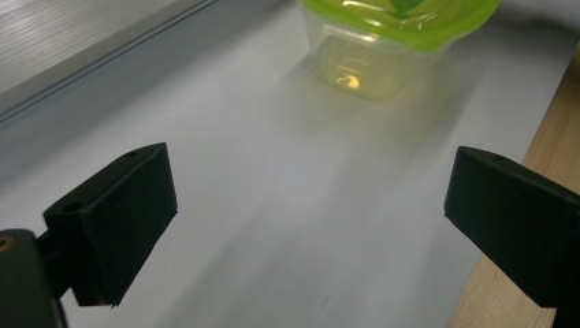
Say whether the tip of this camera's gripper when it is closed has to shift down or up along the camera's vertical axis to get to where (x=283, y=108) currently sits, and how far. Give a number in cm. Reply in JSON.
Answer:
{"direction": "up", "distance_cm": 3.0}

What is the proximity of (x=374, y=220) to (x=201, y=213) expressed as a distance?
0.277 ft

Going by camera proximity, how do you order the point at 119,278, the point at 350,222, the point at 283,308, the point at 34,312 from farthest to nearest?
the point at 350,222 > the point at 283,308 > the point at 119,278 > the point at 34,312

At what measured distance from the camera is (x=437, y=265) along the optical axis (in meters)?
0.137

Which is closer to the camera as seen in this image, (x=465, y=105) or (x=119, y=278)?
(x=119, y=278)

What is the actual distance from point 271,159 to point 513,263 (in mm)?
114

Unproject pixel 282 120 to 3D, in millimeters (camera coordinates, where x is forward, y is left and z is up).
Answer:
(177, 5, 26)

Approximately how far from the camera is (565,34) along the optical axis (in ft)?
0.802

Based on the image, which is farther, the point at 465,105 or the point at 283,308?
the point at 465,105

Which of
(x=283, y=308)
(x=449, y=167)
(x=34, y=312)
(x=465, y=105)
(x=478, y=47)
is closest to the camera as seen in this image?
(x=34, y=312)

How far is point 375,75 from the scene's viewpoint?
20.2cm

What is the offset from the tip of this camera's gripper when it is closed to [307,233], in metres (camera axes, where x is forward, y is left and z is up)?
(0.034, -0.003, -0.037)

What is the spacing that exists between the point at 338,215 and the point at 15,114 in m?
0.190

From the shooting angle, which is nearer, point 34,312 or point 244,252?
point 34,312

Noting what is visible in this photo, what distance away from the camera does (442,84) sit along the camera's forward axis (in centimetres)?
20.3

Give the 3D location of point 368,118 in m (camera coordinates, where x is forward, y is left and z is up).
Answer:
(0.182, -0.048, 0.028)

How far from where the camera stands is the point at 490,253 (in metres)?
0.080

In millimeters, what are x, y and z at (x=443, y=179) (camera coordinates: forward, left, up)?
(162, -84, -8)

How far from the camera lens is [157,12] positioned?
205 mm

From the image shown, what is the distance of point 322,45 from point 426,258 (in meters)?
0.157

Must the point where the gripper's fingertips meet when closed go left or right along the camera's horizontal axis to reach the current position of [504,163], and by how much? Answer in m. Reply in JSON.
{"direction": "right", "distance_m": 0.053}

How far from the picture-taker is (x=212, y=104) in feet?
0.595

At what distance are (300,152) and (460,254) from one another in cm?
9.4

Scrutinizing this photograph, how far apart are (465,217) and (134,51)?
217mm

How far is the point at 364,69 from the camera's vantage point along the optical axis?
0.205m

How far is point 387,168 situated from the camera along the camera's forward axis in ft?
0.536

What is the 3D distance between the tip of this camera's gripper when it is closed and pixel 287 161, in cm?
5.5
